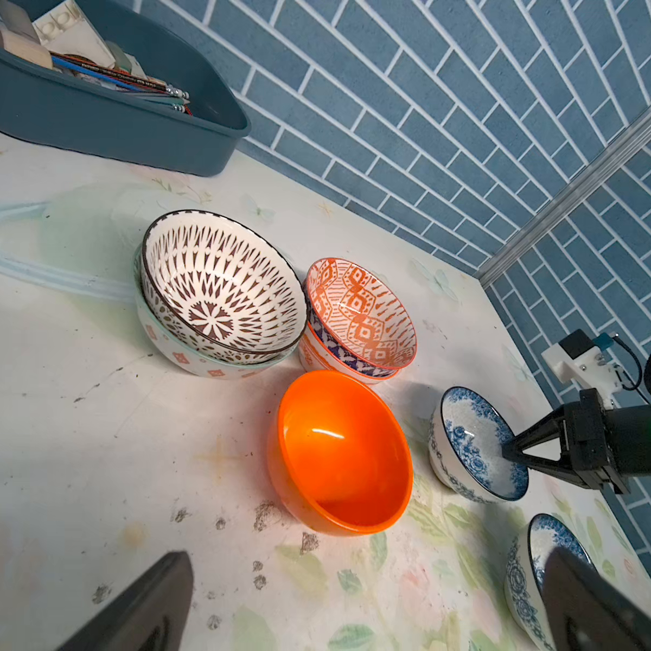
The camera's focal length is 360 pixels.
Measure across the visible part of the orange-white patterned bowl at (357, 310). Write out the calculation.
Actual size ≈ 11.8 cm
Edges: (320, 259), (398, 369)
Apparent size = √((398 - 320)² + (369 - 259)²) = 135 px
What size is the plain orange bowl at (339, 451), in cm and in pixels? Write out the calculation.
Actual size ≈ 10.8 cm
Edges: (340, 373), (340, 535)
Apparent size = 535 - 373 = 162 px
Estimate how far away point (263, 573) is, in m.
0.226
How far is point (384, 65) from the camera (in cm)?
50.9
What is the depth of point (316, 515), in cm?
21.4
